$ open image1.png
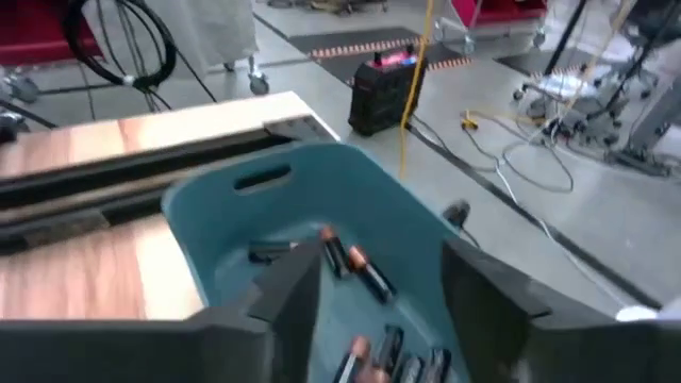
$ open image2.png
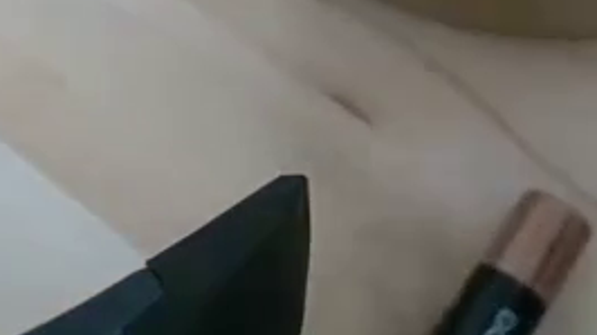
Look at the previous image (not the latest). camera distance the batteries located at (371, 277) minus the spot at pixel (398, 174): -1.53 meters
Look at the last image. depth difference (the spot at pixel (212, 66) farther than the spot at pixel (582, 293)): 0.02 meters
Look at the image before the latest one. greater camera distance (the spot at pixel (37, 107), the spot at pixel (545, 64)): the spot at pixel (545, 64)
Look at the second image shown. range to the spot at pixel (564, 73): 0.14 meters
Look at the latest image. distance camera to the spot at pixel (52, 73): 0.15 meters
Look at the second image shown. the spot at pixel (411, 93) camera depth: 0.14 meters
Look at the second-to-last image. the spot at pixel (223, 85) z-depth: 2.26 meters
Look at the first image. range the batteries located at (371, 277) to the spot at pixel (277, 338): 0.20 meters
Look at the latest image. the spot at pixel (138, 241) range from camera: 0.14 meters
